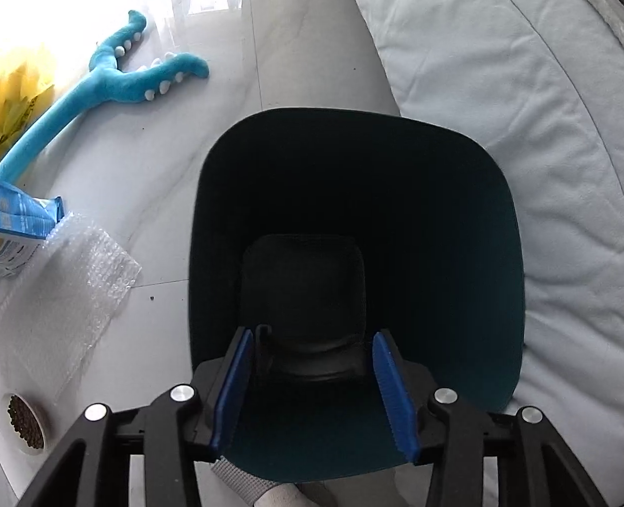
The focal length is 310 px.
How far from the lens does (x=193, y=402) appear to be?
7.1 cm

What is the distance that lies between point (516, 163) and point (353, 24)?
579 millimetres

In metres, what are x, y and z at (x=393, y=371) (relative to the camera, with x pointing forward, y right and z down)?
(0.089, 0.025, 0.037)

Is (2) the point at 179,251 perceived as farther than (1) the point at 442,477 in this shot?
Yes

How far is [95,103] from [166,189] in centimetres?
23.4

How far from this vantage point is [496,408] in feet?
0.576

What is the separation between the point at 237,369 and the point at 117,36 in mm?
661

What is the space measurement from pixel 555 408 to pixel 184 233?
0.468m

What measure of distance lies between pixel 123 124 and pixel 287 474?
538 mm

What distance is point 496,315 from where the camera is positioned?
0.695ft

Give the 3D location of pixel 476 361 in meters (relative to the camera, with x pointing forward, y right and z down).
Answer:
(0.223, 0.140, 0.091)

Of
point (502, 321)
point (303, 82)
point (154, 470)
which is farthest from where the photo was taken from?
point (303, 82)

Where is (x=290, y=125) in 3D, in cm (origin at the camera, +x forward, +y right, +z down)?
(17.4, -1.3, -7.7)

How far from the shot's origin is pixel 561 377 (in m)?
0.144

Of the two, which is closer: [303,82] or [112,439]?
[112,439]

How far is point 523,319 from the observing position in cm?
18.4

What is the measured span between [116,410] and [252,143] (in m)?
0.442

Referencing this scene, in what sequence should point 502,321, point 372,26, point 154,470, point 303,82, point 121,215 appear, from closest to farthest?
point 154,470 < point 502,321 < point 372,26 < point 121,215 < point 303,82

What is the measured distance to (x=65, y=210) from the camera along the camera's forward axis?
380 millimetres

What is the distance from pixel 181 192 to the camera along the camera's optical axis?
427mm

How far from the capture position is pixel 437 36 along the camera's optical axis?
8.48 inches

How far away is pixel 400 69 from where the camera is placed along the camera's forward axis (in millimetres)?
286

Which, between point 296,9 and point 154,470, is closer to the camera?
point 154,470
